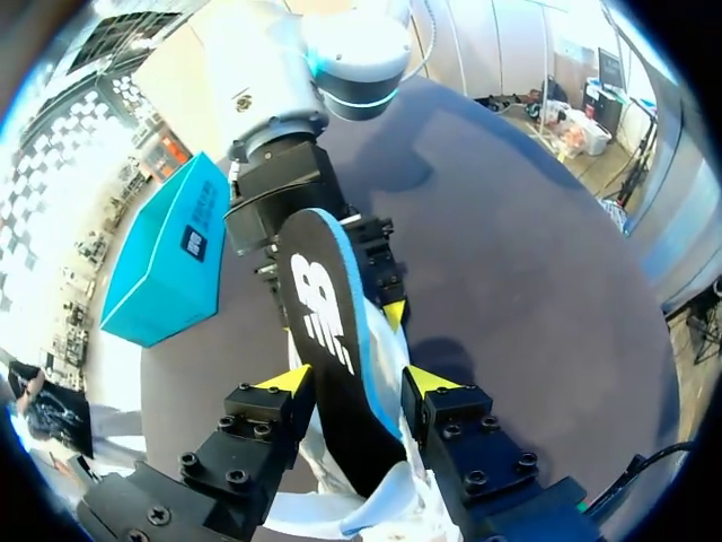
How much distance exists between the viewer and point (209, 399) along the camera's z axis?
10.69 inches

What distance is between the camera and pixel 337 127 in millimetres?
499

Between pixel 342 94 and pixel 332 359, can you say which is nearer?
pixel 332 359

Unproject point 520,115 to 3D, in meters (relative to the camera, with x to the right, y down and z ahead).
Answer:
(1.511, -1.505, 1.460)

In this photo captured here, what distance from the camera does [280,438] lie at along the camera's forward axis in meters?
0.07

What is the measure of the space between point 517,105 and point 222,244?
108.06 inches

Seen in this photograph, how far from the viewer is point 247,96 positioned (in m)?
0.13

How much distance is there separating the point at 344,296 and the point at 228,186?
1.833 feet

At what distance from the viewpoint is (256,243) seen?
12.5 centimetres

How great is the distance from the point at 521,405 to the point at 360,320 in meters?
0.20

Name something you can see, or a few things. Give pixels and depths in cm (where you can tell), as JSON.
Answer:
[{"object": "insole", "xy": [328, 328], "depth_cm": 10.8}, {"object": "shoe", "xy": [384, 501]}]

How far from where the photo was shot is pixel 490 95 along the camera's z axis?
60.44 inches

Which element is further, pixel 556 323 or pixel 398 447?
pixel 556 323

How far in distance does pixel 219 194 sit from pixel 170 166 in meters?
3.90

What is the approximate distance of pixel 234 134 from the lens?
138 mm

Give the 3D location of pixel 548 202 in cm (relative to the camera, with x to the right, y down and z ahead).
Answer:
(27.0, -10.5, 24.8)

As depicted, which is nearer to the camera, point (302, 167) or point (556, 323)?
point (302, 167)

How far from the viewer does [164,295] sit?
0.26 metres
